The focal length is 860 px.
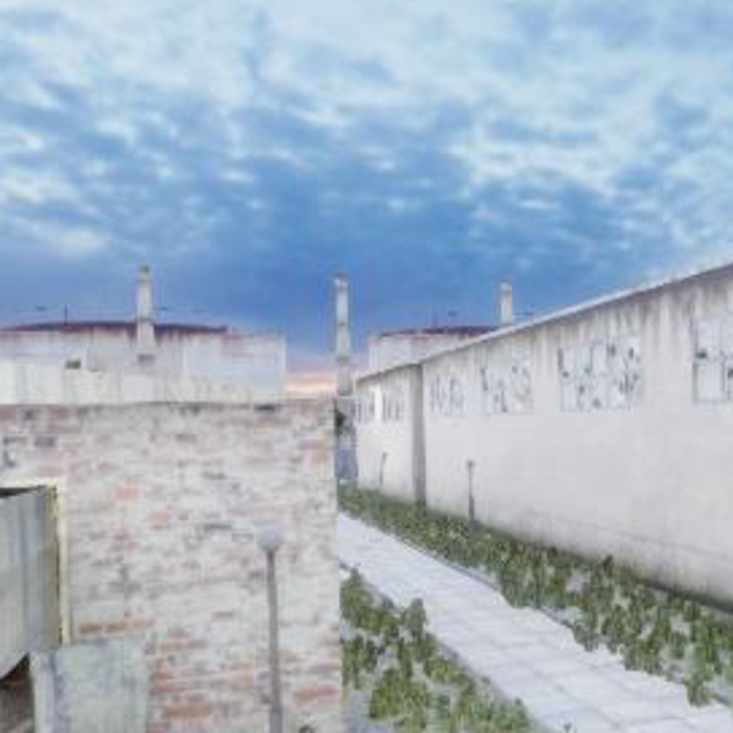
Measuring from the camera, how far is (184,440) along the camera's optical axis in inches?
479

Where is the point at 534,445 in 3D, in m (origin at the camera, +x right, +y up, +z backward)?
(6.13, -2.96, -30.10)

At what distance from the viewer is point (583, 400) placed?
153ft

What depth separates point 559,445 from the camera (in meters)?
28.0

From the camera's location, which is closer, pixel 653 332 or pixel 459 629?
pixel 459 629

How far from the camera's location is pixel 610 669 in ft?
49.0

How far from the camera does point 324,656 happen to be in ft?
40.3

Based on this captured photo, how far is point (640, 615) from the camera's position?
1782cm

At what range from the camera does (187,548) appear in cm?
1206

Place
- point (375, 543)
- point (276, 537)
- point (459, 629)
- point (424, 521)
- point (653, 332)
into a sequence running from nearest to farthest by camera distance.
point (276, 537) → point (459, 629) → point (653, 332) → point (375, 543) → point (424, 521)

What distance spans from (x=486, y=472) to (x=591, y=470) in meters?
9.95

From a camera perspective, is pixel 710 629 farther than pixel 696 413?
No

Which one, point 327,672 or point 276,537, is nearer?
point 276,537

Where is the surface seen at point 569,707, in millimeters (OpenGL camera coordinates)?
(3280, -5517, -13089)

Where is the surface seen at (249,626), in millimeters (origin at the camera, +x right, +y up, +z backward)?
(-1539, -3663, -12118)

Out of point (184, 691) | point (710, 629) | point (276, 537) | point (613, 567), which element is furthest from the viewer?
point (613, 567)

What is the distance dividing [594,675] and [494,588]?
8.60 metres

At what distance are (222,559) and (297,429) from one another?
2040 millimetres

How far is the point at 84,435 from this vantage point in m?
12.0

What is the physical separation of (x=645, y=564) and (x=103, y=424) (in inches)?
620

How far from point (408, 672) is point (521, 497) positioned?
16705 mm

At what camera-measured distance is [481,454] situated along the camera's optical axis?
36.0 metres

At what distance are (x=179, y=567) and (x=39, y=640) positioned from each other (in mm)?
1938
